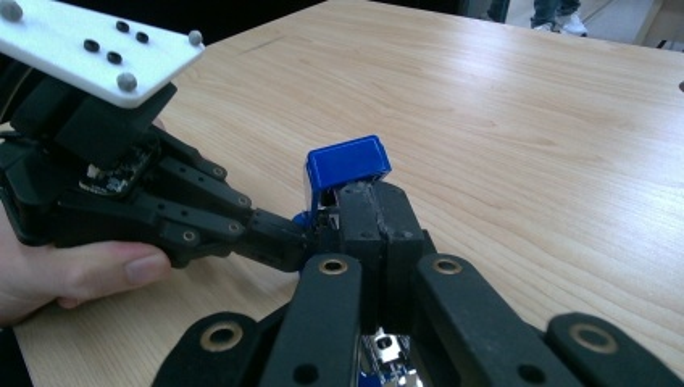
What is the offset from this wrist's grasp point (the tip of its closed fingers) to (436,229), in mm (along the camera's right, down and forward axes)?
(53, 15, 115)

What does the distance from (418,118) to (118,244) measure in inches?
10.28

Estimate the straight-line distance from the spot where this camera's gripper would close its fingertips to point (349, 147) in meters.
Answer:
0.043

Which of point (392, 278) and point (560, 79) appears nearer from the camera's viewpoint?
point (392, 278)

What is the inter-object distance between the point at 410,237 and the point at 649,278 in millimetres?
192

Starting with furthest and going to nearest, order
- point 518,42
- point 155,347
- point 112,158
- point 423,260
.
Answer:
point 518,42 > point 155,347 > point 112,158 > point 423,260

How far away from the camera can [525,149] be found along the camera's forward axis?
0.912 feet

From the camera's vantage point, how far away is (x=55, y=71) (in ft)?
0.330

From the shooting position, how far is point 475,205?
0.784ft

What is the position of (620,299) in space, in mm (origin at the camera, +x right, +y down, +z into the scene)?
(147, 55, 182)

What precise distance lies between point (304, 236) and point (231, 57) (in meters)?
0.380

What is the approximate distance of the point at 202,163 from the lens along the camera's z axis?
0.605 ft

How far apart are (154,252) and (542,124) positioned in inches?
12.11

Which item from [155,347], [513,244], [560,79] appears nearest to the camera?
[155,347]

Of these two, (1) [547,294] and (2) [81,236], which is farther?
(1) [547,294]

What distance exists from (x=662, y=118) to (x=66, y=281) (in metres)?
0.421

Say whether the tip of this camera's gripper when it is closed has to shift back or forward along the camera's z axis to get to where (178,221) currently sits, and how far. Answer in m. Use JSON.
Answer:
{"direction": "forward", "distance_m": 0.040}

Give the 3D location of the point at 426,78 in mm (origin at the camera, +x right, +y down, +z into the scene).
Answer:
(95, -127, 382)

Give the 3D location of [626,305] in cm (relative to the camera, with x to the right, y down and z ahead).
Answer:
(14.7, 5.7, 17.9)

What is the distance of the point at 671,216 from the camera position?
0.217 meters

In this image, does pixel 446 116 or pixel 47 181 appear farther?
pixel 446 116

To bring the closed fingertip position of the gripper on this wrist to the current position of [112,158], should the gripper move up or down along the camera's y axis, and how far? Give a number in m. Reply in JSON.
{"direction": "up", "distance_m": 0.021}

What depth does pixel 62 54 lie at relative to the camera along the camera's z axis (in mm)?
103

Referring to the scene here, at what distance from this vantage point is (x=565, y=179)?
249mm

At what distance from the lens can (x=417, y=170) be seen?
0.271 metres

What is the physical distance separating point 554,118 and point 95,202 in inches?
13.32

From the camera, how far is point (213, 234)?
161 mm
